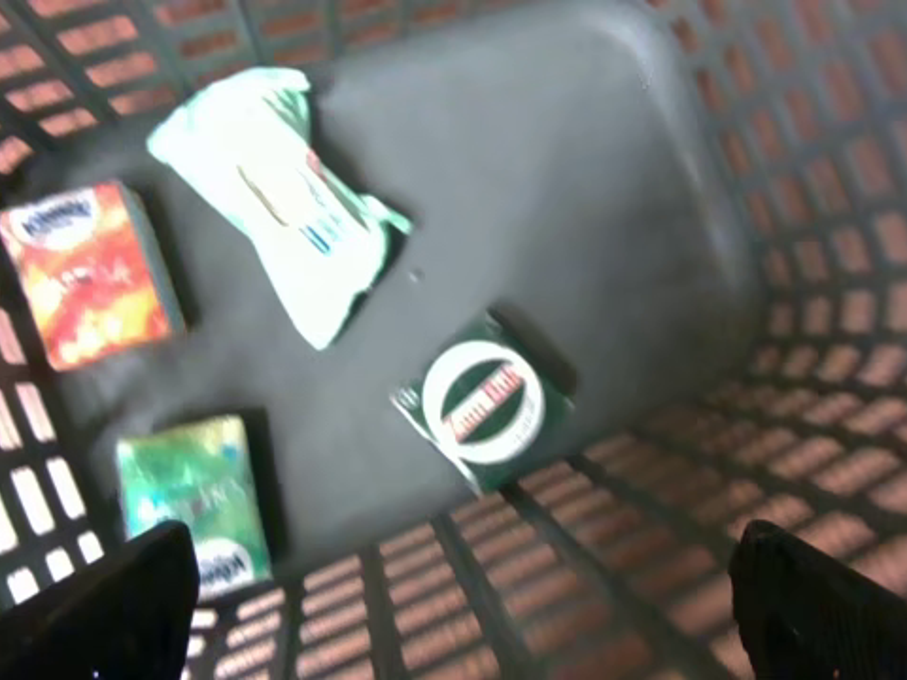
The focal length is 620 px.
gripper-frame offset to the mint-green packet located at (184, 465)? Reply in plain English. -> Measured from the fingertips in the gripper's frame, the mint-green packet located at (184, 465) lies 117 millimeters to the left, 89 millimeters down and 138 millimeters forward.
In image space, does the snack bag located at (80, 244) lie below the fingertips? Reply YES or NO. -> NO.
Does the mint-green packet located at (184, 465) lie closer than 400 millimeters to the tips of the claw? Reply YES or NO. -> YES.
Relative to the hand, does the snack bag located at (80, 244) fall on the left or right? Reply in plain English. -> Aligning the TCP with the snack bag located at (80, 244) requires a shift to the left.
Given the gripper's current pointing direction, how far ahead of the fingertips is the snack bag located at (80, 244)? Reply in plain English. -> The snack bag located at (80, 244) lies ahead of the gripper tips, along the gripper axis, by 183 millimeters.
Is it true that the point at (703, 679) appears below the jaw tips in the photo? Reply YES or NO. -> YES.
